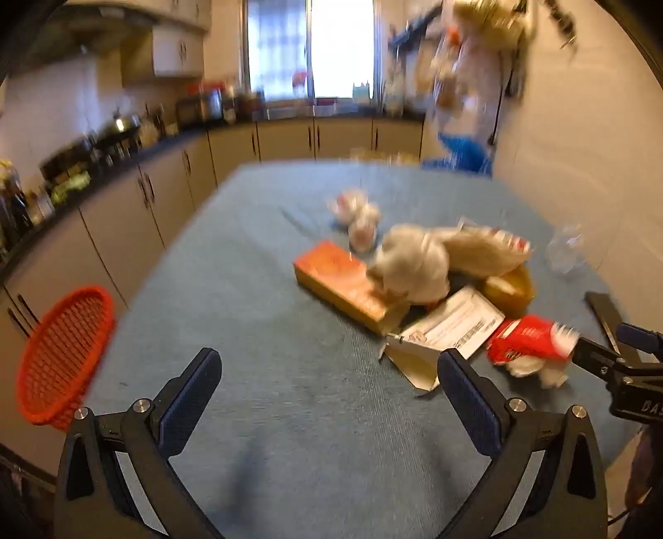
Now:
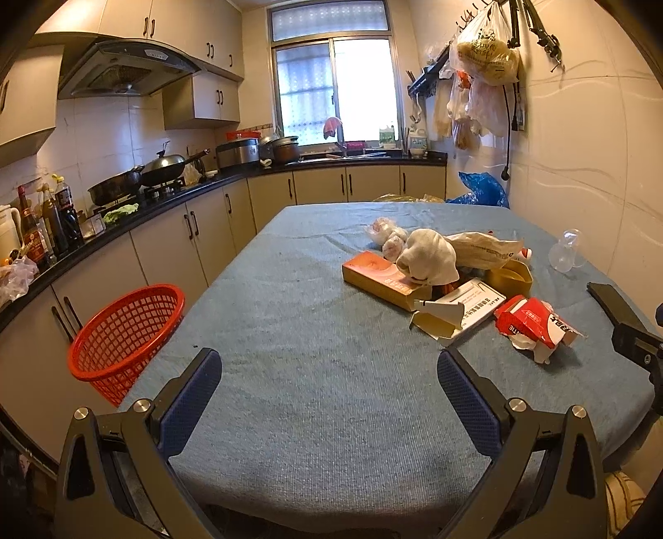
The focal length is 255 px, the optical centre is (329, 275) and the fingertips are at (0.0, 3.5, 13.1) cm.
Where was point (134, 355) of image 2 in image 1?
[70, 388]
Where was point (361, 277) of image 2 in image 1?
[320, 284]
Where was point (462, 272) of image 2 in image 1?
[453, 282]
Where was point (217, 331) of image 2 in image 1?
[140, 361]
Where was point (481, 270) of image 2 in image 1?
[476, 277]
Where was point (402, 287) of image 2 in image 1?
[372, 306]
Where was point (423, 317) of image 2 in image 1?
[398, 354]
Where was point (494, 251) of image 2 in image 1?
[494, 258]
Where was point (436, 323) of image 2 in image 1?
[415, 363]
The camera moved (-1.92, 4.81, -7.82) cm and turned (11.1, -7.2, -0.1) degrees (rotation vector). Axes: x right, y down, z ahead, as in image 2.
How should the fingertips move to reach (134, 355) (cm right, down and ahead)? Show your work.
In image 1: (70, 388)
Lens distortion: too large to triangulate
Estimated depth: about 19.5 cm
Right of the camera: about -20.1 cm
Down from the camera: about 8.2 cm
From the fingertips = (right, down, depth) - fingertips = (-20.1, 8.2, 19.5) - (0.0, 3.5, 13.1) = (-20.1, 4.7, 6.4) cm
Between the fingers? no
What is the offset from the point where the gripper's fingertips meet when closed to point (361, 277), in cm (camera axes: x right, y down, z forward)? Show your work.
In image 1: (320, 284)
Lens distortion: small
With the camera's turn undone = (320, 284) rotated by (-11.1, 7.2, 0.1) degrees = (352, 335)
Parallax in y = 335 - 277 = 58 px
Pixels from centre = 335 - 275 = 60 px
Depth = (focal length * move down - pixels from centre * move ahead) / parallax = (255 * 4.81 - 60 * (-7.82)) / 58 = (1226.55 - (-469.2)) / 58 = 1695.75 / 58 = 29.2 cm
Right of the camera = (x - centre x) * depth / focal length = (361 - 329) * 29.2 / 255 = 3.7 cm
Down from the camera = (y - centre y) * depth / focal length = (277 - 275) * 29.2 / 255 = 0.2 cm
From the fingertips = (right, down, depth) - fingertips = (3.7, 0.2, 29.2) - (0.0, 3.5, 13.1) = (3.7, -3.3, 16.1) cm
Between the fingers? no
